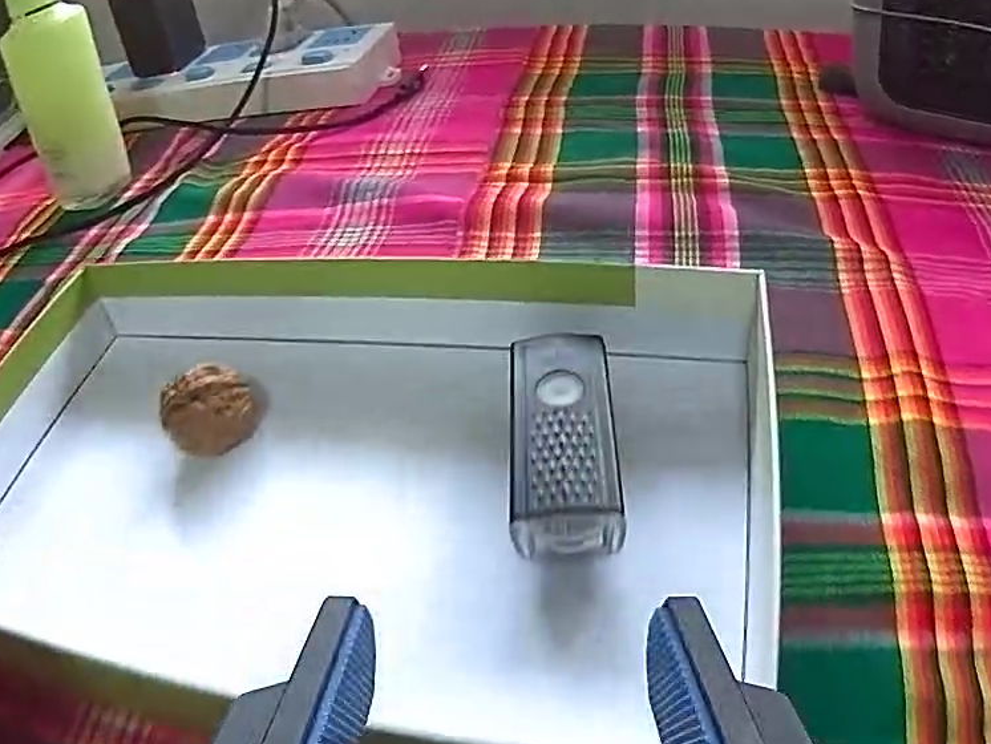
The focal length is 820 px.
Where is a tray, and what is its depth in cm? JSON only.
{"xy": [173, 582], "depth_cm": 21.3}
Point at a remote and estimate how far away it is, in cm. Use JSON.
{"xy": [563, 456], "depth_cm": 20.0}
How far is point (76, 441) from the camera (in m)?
0.26
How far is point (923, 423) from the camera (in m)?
0.22
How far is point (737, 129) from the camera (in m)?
0.37
